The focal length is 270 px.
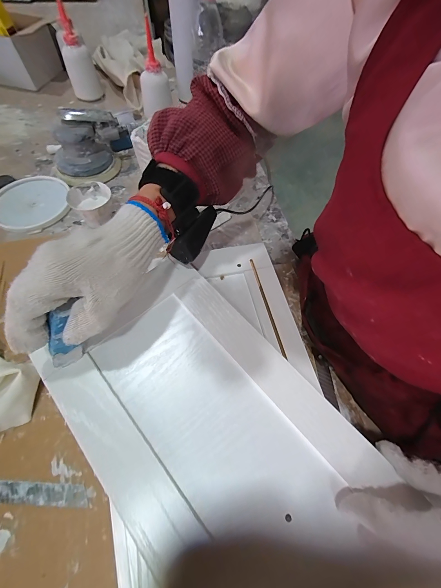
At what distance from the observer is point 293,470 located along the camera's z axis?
0.726 ft

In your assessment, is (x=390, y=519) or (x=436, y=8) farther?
(x=390, y=519)

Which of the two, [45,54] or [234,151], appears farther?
[45,54]

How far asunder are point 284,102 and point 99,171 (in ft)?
1.229

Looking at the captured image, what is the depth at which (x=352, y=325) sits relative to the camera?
245 mm

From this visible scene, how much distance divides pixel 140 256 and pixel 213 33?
49.3cm

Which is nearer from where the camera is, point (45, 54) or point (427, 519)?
point (427, 519)

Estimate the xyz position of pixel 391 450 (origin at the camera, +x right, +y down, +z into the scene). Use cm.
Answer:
(14.2, 12.8, 22.3)

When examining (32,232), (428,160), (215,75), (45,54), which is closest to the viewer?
(428,160)

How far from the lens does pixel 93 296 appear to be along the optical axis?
0.207m

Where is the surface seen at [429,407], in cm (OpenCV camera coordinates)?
(20.8, 11.2, 26.6)

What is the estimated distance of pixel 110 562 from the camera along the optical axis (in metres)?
0.240

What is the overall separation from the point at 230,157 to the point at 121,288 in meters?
0.159

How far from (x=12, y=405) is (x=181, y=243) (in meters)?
0.236

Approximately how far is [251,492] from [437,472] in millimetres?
140

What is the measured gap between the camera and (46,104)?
2.013ft

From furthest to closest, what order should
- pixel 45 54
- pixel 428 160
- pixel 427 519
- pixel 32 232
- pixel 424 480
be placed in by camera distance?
pixel 45 54 > pixel 32 232 > pixel 424 480 > pixel 427 519 > pixel 428 160

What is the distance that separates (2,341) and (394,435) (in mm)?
471

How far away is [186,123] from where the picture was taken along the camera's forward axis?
234 millimetres

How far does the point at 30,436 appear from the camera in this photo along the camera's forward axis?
0.940ft

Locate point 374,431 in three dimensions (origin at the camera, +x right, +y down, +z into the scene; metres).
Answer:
(0.177, 0.156, 0.309)

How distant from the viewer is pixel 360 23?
0.515 feet

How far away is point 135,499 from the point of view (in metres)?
0.207
